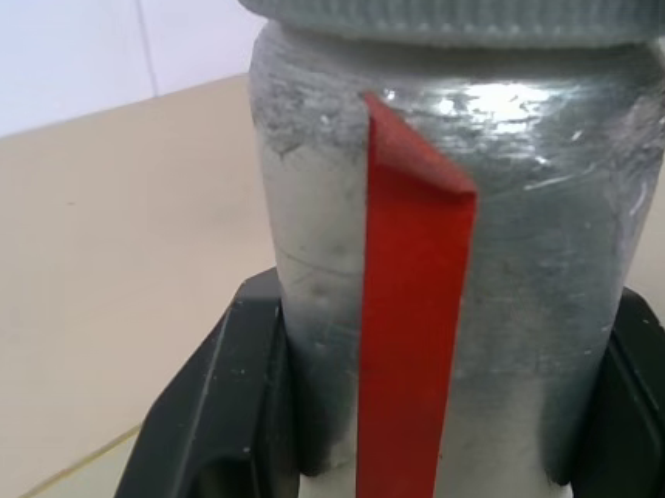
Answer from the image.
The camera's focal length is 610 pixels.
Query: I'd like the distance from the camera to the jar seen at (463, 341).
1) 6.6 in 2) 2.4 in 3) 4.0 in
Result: 2
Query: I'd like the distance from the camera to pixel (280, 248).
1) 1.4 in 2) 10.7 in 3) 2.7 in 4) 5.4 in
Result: 3
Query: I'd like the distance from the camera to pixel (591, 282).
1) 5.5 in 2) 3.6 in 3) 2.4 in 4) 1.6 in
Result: 3
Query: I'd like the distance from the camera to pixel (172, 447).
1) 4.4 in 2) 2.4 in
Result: 2
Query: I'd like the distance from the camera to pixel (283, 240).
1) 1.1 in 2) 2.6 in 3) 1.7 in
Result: 2
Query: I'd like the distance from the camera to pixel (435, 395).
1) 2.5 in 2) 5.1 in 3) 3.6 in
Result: 1
